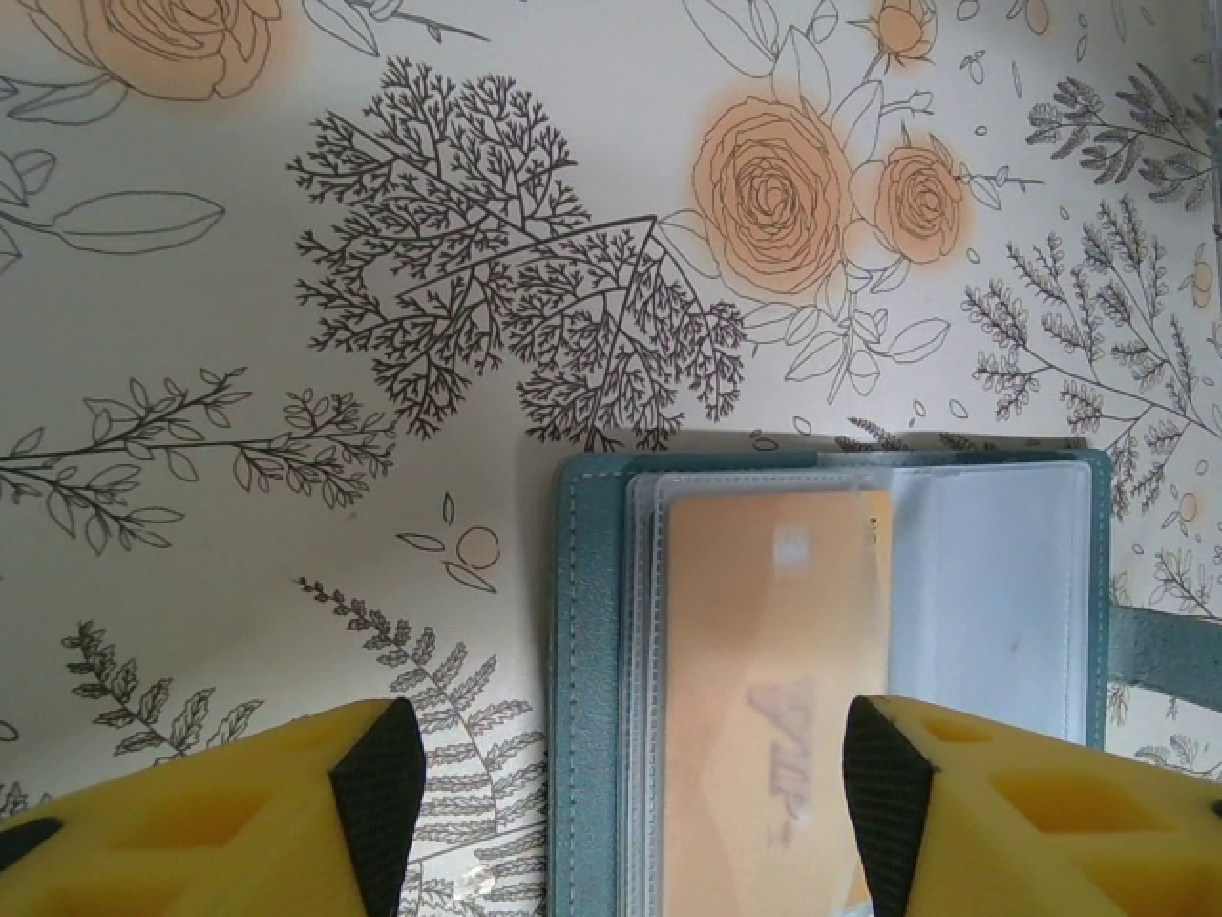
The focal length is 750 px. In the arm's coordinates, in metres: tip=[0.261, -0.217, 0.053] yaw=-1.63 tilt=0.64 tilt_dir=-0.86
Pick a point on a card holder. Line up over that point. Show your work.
Card holder: at (589, 631)
Where the gripper would land: (520, 655)
Error right in the picture ≈ 0.010 m
Error up in the picture ≈ 0.005 m
Picture right, in the arm's axes = (cos(yaw), sin(yaw)) = (cos(-1.63), sin(-1.63)) = (-0.059, -0.998)
Picture up, in the arm's axes = (-sin(yaw), cos(yaw)) = (0.998, -0.059)
Move = error right * picture right + error up * picture up = 0.010 * (-0.059, -0.998) + 0.005 * (0.998, -0.059) = (0.004, -0.010) m
Goal = tip + move = (0.261, -0.217) + (0.004, -0.010) = (0.265, -0.227) m
Length of the move = sqrt(0.004^2 + (-0.010)^2) = 0.011 m
Lined up already (within 0.02 m)? 0.011 < 0.02, so yes
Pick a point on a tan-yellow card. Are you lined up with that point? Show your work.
Tan-yellow card: at (764, 650)
Where the gripper would land: (520, 655)
Error right in the picture ≈ 0.043 m
Error up in the picture ≈ -0.002 m
Picture right, in the arm's axes = (cos(yaw), sin(yaw)) = (cos(-1.63), sin(-1.63)) = (-0.059, -0.998)
Picture up, in the arm's axes = (-sin(yaw), cos(yaw)) = (0.998, -0.059)
Move = error right * picture right + error up * picture up = 0.043 * (-0.059, -0.998) + (-0.002) * (0.998, -0.059) = (-0.005, -0.043) m
Goal = tip + move = (0.261, -0.217) + (-0.005, -0.043) = (0.256, -0.260) m
Length of the move = sqrt((-0.005)^2 + (-0.043)^2) = 0.043 m
Lined up (within 0.02 m)? 0.043 >= 0.02, so no
